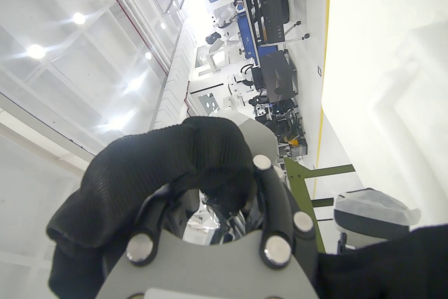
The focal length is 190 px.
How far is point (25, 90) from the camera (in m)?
2.594
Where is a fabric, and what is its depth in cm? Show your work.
Position in the image: (203, 153)
Opposite edges: (52, 262), (239, 130)
Apparent span = sqrt((239 - 52)**2 + (262 - 130)**2) = 229 px
Actual span ~ 8.8 cm
Distance from the camera = focal length * actual span / apparent span = 190 * 8.8 / 229 = 7.3 cm
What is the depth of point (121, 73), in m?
4.078
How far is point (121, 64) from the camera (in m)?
4.111
